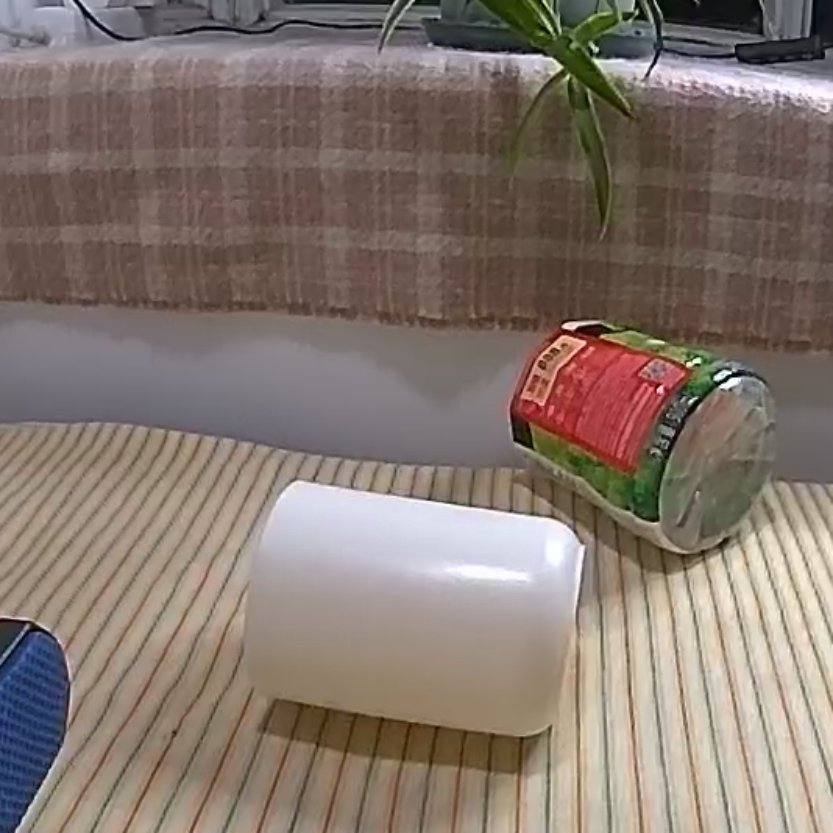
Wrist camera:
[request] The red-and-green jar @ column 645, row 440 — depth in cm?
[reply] 37.2 centimetres
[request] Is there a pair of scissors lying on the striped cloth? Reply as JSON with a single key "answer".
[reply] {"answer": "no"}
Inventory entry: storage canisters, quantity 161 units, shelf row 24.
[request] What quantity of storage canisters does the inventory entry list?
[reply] The entry lists 161 units of storage canisters.
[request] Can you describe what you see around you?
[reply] A smooth white cylindrical object lies on its side on a striped cloth, with a red and green labelled container tipped over behind it. Further back, a brownish-pink checked cloth covers a ledge, and the long green leaves of a plant hang down over it. Part of a blue textured object shows at the left edge.
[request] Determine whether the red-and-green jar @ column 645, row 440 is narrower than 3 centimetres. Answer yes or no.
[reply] no
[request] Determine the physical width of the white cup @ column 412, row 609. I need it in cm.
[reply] 9.7 centimetres
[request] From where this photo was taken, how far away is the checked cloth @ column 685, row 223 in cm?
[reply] 46.3 centimetres
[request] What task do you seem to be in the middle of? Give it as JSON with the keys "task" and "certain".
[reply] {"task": "possibly approaching or handling the cylindrical containers lying on the striped cloth", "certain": false}
